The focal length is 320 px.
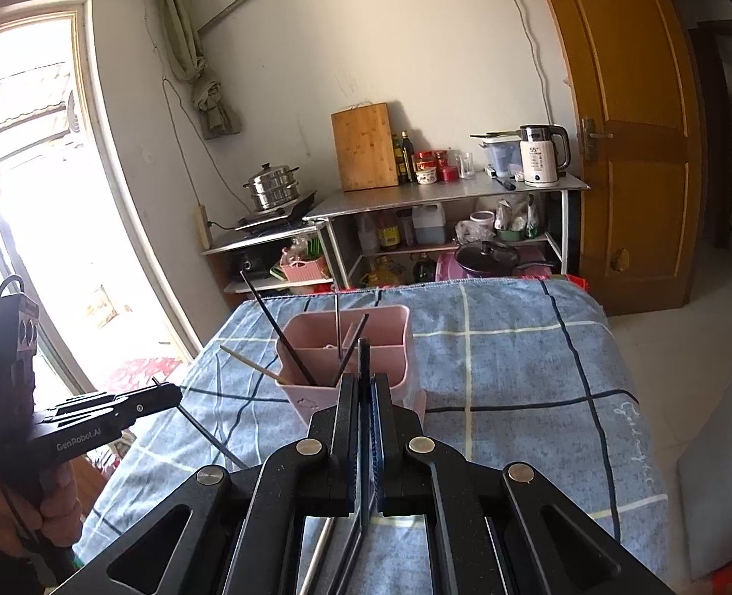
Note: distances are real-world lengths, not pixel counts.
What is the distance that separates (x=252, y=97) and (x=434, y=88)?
1.03 meters

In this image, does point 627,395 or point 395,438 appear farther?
point 627,395

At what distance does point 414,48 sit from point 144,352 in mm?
2871

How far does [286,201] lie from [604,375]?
148.7 centimetres

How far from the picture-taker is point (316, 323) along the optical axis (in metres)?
0.39

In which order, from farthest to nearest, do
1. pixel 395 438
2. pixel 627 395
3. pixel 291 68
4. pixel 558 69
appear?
pixel 291 68 > pixel 558 69 > pixel 627 395 > pixel 395 438

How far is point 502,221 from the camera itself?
141.7 cm

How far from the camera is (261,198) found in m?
1.49

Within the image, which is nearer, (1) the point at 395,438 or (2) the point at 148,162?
(1) the point at 395,438

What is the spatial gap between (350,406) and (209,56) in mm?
2196

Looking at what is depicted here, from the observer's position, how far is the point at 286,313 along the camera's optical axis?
0.69 metres

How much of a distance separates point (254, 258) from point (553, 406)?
1.61 m

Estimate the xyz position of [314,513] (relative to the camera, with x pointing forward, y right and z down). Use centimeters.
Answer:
(6.5, -1.2, 5.3)

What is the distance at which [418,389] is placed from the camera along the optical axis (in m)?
0.38

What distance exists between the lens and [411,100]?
54.27 inches

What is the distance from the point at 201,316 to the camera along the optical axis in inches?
61.46

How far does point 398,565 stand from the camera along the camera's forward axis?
222 millimetres

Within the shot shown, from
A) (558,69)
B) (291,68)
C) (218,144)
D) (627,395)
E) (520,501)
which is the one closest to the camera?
(520,501)

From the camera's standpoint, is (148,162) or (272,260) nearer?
(148,162)

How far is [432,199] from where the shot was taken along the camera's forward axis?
118.7 centimetres

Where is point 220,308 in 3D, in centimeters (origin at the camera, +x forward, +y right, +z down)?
(169.5, -83.0, 6.0)

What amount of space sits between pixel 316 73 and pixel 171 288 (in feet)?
4.45

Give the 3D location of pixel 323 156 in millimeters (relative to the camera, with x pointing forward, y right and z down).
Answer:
(1641, -234, -786)
